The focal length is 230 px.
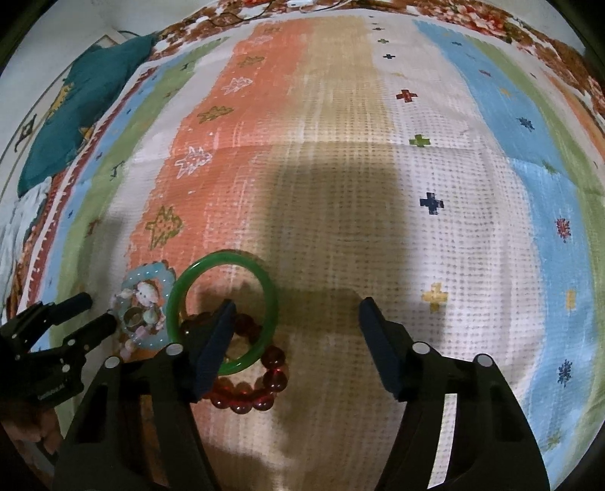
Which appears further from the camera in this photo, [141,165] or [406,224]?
[141,165]

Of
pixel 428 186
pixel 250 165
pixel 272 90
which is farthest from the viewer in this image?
pixel 272 90

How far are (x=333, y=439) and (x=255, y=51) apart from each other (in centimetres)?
44.8

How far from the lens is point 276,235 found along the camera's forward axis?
142 mm

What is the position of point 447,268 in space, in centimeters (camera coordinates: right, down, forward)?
(8.3, 1.2, 11.4)

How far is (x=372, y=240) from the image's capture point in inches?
5.09

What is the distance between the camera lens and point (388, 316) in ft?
0.373

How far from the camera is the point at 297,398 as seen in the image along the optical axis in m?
0.106

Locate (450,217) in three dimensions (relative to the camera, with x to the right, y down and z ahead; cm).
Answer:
(9.2, -1.9, 12.2)

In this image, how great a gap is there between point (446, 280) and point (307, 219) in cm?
9.1

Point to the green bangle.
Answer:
[223,306]

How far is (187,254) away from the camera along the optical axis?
15.0 centimetres

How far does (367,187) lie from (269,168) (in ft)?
0.234

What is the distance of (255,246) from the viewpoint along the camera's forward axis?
142mm

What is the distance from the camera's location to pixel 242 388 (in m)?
0.113

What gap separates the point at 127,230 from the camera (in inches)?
6.85

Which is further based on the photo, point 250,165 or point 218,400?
point 250,165
